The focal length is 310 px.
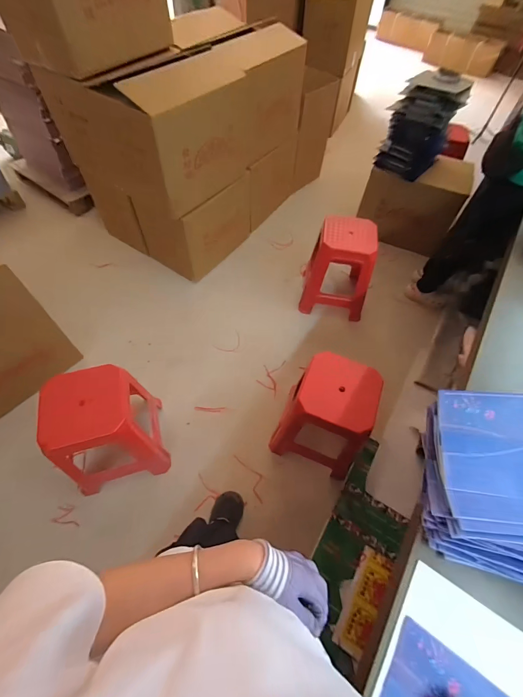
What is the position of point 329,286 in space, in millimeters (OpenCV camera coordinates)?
(491, -444, 2249)

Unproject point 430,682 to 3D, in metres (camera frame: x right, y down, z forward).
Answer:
(0.283, 0.561, 0.524)

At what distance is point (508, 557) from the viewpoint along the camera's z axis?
0.585 meters

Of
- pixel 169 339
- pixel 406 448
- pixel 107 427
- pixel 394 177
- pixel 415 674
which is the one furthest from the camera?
pixel 394 177

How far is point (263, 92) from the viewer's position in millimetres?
1733

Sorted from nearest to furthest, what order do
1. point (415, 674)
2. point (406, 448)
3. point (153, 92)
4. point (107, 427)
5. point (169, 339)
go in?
1. point (415, 674)
2. point (107, 427)
3. point (153, 92)
4. point (406, 448)
5. point (169, 339)

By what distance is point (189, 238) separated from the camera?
1.807 meters

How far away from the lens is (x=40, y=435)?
3.414 feet

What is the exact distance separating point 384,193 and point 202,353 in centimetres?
176.5

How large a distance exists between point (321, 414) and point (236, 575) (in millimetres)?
766

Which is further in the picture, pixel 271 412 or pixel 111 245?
pixel 111 245

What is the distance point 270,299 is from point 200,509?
4.228ft

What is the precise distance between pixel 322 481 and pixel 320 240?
120.6cm

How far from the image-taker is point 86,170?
1892 millimetres

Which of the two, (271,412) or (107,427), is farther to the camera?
(271,412)

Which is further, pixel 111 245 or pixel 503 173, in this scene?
pixel 111 245

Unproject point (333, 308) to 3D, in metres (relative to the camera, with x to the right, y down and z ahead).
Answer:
(0.444, -0.250, 1.938)

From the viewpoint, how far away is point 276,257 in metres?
2.262

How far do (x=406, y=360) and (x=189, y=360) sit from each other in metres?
1.220

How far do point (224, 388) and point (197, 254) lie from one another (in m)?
0.872

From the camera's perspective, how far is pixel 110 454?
1.366m

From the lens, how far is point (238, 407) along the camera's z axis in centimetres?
157.9

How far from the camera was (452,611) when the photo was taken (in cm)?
79.8
